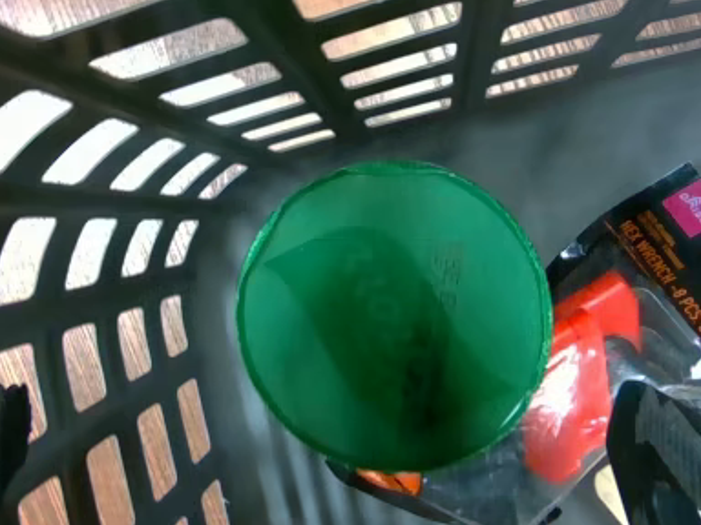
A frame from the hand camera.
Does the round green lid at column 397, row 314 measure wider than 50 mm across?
yep
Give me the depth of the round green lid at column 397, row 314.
About 128 mm from the camera.
